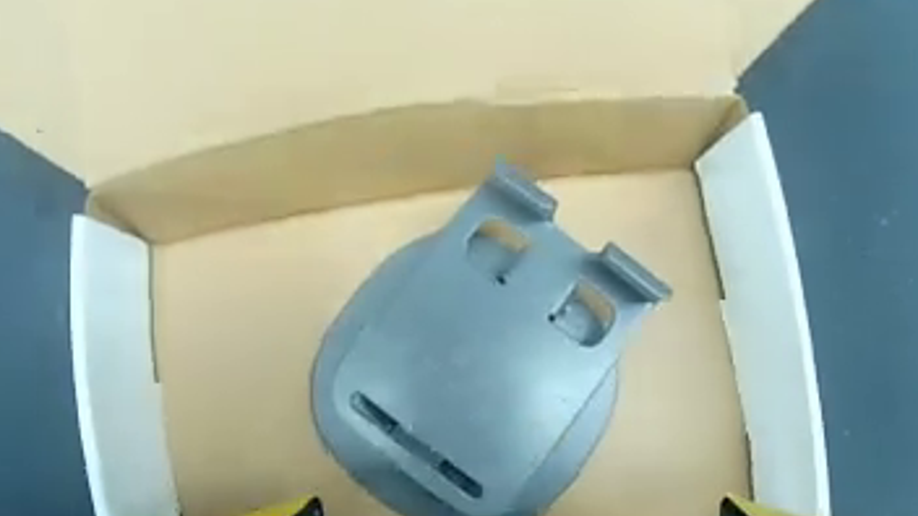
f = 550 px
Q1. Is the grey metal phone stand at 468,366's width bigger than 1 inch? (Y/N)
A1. Y

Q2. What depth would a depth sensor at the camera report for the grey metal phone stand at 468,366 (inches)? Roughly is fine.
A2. 6 inches

